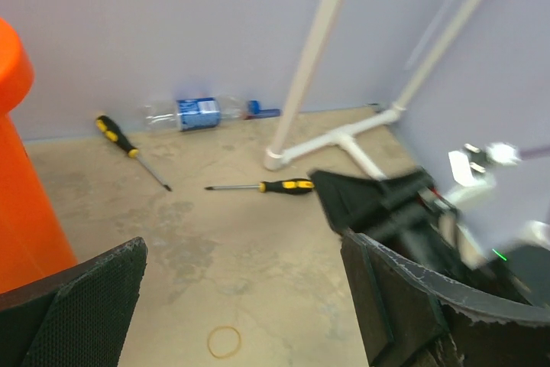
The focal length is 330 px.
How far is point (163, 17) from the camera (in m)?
0.508
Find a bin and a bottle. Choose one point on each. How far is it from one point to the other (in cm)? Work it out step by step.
Bin: pixel (4, 248), depth ≈ 23.2 cm
Bottle: pixel (187, 115), depth ≈ 61.8 cm
Difference across the image ≈ 18.2 cm
Depth difference = 61.8 - 23.2 = 38.6 cm
Distance = sqrt(difference across the image^2 + depth difference^2) = sqrt(18.2^2 + 38.6^2) = 42.7 cm
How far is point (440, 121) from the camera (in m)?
0.722
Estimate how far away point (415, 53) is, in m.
0.748
